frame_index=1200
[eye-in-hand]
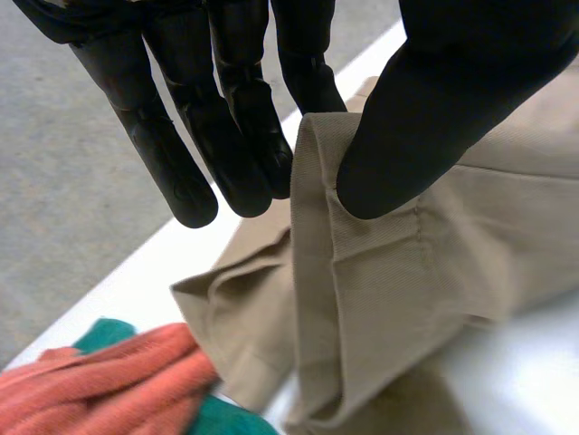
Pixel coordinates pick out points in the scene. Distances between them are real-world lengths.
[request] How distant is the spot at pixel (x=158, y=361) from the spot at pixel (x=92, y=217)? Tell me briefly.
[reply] roughly 18.5 inches
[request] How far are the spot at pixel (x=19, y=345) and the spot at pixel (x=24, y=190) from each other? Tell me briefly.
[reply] Somewhere around 11.3 inches.
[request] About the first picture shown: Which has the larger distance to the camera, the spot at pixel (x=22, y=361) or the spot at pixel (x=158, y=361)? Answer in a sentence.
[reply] The spot at pixel (x=22, y=361) is the farther one.
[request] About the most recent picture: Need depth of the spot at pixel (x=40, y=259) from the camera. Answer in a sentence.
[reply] The camera is 24.7 inches from the spot at pixel (x=40, y=259).
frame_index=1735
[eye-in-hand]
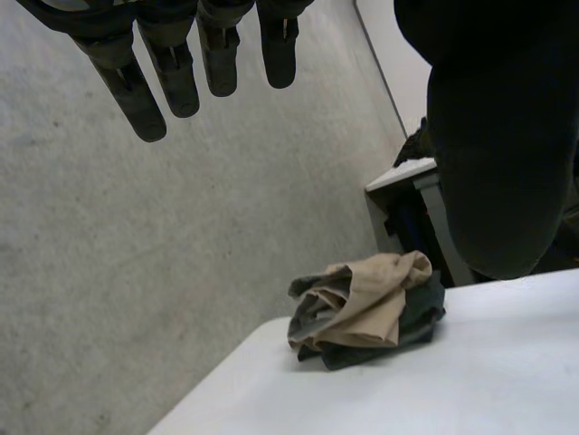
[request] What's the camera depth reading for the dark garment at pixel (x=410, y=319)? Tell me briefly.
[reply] Roughly 21.3 inches.
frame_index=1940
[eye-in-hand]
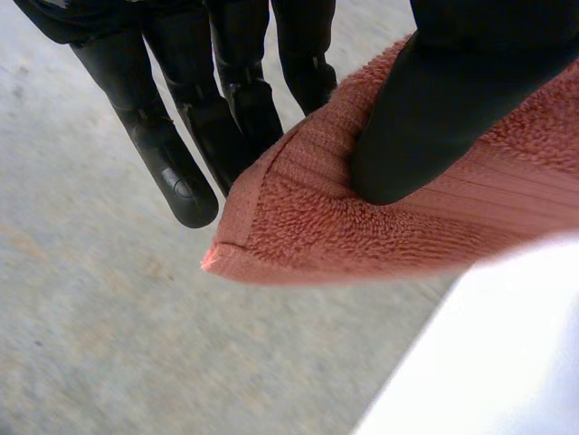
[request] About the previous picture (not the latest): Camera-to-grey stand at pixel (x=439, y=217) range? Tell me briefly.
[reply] 62.7 inches or so.
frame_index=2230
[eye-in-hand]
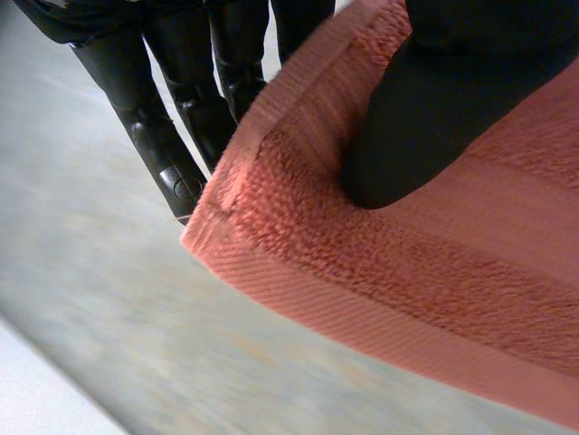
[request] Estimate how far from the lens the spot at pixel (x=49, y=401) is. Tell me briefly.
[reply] Roughly 22.9 inches.
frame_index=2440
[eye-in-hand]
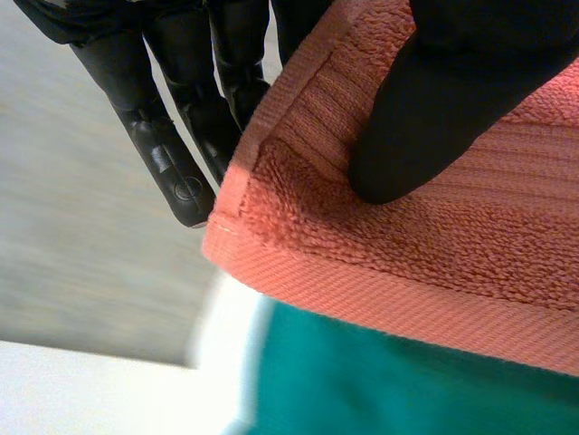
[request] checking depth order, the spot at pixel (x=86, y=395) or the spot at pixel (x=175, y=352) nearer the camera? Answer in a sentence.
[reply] The spot at pixel (x=86, y=395) sits closer.
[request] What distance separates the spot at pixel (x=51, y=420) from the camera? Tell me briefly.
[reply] Roughly 16.8 inches from the viewpoint.
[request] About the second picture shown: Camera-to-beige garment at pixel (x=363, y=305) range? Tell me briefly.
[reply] Roughly 20.9 inches from the viewpoint.
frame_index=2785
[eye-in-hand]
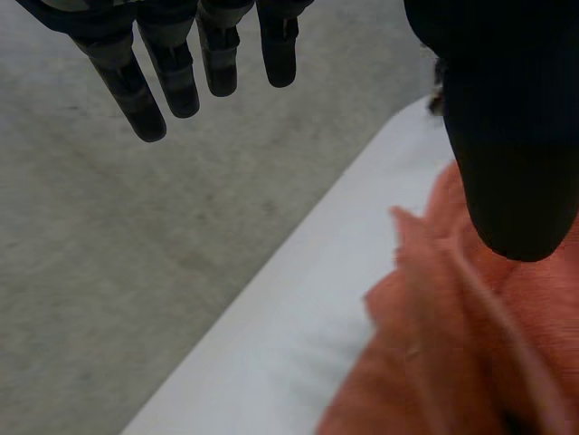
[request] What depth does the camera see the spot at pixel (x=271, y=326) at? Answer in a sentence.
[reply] It's 17.9 inches away.
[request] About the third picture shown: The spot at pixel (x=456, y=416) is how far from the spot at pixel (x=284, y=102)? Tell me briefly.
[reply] Close to 20.4 inches.
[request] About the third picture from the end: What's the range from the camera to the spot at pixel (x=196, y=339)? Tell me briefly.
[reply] Roughly 22.8 inches.
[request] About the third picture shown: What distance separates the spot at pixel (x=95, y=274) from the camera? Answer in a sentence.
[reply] Its depth is about 21.9 inches.
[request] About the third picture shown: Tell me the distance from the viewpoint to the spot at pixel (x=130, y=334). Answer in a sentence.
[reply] It's about 21.6 inches away.
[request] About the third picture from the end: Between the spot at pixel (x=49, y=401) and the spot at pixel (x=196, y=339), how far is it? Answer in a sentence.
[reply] That's roughly 10.5 inches.
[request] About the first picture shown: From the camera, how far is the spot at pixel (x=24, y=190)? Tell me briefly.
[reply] Close to 23.4 inches.
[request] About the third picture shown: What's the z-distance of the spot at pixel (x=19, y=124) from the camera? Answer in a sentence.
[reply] Its depth is about 22.8 inches.
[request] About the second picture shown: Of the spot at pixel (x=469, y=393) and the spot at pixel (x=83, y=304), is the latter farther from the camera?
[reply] Yes
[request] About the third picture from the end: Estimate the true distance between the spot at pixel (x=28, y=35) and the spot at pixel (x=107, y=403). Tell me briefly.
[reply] 39.0 inches or so.
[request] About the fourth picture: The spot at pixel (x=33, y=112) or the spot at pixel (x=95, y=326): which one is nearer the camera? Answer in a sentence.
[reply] That would be the spot at pixel (x=95, y=326).
